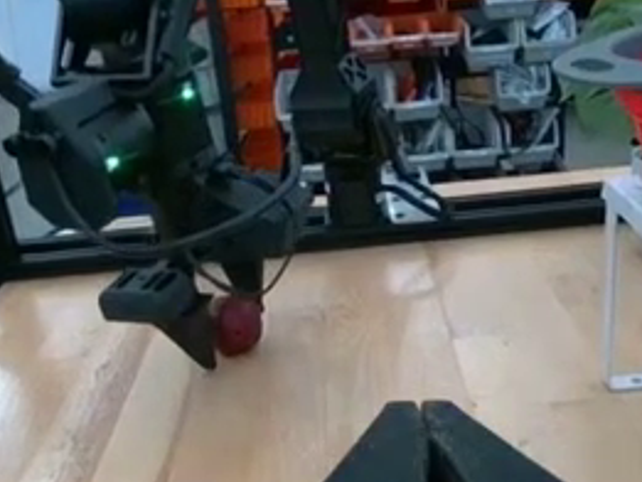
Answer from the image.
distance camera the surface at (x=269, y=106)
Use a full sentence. The surface at (x=269, y=106) has a depth from the camera of 281.1 centimeters.
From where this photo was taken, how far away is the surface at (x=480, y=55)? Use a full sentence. The depth of the surface at (x=480, y=55) is 230.5 centimeters.
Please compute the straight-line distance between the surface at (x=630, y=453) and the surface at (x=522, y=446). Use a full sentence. The vector from the surface at (x=630, y=453) to the surface at (x=522, y=446) has a length of 6.0 centimeters.
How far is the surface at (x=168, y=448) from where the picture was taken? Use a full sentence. The camera is separated from the surface at (x=168, y=448) by 48.9 centimeters.
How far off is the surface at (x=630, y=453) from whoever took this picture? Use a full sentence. From the lens, the surface at (x=630, y=453) is about 43.4 centimeters away.
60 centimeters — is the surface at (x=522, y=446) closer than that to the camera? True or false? True
